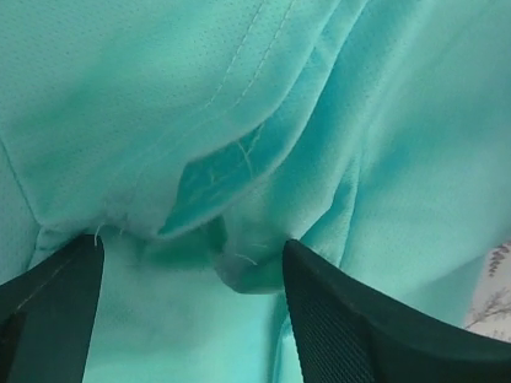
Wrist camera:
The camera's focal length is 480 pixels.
Still short of the cloth at (195, 79) after the jaws advance 6 cm straight ahead? (Y/N)
Answer: N.
What is the lateral distance, with direction, from the gripper tips to the cloth at (195, 79), in cm?
Answer: right 0.2
